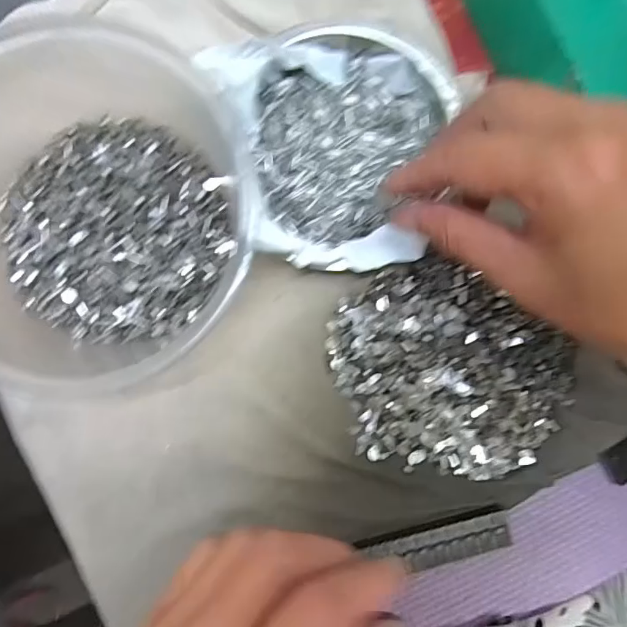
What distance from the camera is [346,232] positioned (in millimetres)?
255

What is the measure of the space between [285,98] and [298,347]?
0.431ft

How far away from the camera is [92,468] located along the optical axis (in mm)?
243

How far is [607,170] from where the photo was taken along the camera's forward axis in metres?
0.132

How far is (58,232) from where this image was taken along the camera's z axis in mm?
217

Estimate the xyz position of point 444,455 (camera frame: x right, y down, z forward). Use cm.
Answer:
(6.7, 7.3, 24.7)

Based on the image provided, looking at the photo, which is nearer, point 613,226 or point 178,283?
point 613,226

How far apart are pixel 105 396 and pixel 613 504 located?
0.270 m

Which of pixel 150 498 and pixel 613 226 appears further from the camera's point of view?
pixel 150 498

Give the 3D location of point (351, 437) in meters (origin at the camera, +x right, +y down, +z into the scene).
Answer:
(0.019, 0.064, 0.248)

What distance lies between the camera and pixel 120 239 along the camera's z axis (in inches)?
8.71

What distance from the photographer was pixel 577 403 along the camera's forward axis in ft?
0.830

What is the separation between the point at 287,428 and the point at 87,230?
0.134 meters

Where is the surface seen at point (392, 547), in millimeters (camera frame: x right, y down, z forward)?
(39, 115, 238)

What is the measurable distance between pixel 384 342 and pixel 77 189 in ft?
0.529

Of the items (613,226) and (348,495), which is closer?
(613,226)

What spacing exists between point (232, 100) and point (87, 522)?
0.220m

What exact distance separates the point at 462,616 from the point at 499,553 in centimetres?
3.7

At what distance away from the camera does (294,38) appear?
0.241m

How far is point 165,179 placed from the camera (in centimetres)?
22.5

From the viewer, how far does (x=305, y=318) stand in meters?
0.251
